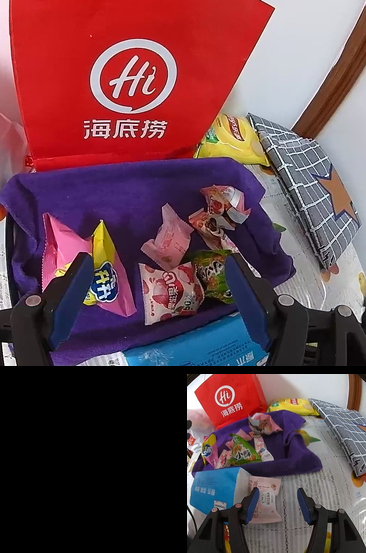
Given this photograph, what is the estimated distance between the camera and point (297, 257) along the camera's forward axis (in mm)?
329

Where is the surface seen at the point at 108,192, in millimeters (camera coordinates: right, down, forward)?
(-98, 12, 278)

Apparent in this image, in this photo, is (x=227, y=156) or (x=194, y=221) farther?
(x=227, y=156)

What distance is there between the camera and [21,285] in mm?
155

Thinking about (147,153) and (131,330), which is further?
(147,153)

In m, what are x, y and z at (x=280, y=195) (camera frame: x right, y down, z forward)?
(0.194, 0.022, 0.410)

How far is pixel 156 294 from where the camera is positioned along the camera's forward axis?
8.20 inches

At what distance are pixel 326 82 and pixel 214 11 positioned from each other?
1.724 feet

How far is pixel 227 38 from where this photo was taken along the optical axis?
0.587ft

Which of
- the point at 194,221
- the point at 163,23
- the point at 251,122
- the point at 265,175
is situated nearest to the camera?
the point at 163,23

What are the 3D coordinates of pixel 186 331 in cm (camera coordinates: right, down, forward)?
(0.7, 14.0, 17.7)

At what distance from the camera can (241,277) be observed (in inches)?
3.59

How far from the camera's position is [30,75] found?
140mm

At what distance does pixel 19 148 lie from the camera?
235 mm

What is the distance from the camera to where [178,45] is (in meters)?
0.174

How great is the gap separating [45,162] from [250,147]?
345 millimetres

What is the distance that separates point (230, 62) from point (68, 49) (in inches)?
6.15

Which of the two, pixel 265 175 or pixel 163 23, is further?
pixel 265 175

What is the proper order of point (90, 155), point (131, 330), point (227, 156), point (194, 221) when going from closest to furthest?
point (131, 330), point (90, 155), point (194, 221), point (227, 156)

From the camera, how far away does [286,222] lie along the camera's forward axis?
0.367 meters

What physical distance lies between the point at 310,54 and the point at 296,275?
479 millimetres

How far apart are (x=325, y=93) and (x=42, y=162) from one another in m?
0.680

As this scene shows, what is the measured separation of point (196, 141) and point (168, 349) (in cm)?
24.9
